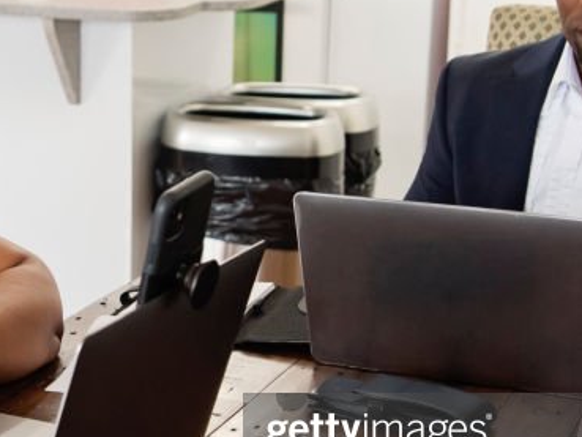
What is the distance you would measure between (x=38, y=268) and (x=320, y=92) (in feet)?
6.32

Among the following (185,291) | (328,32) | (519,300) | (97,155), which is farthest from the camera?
(328,32)

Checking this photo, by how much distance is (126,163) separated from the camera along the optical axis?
11.5 feet

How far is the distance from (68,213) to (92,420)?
7.87 ft

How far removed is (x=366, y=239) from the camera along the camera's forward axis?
1626mm

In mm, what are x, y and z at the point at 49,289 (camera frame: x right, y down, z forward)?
(-276, 81, 1843)

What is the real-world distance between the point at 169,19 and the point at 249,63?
177 centimetres

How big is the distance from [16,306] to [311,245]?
13.4 inches

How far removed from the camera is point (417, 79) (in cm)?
511

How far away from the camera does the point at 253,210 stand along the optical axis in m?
3.44

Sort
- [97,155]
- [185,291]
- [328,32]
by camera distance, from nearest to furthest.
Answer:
[185,291] < [97,155] < [328,32]

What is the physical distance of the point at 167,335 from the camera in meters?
1.30

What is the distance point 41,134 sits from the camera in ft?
11.7

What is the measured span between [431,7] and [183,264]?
12.7 ft

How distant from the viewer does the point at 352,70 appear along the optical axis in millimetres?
5151

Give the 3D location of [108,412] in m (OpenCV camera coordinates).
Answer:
(-0.14, 0.15, 1.24)

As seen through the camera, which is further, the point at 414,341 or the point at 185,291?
the point at 414,341

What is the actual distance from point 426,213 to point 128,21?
5.84 ft

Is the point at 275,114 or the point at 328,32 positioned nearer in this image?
the point at 275,114

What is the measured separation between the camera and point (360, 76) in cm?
515

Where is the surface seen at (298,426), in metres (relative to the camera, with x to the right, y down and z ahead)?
(0.01, 0.20, 1.59)

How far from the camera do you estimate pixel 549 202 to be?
2225mm

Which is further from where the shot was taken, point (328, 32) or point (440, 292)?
point (328, 32)
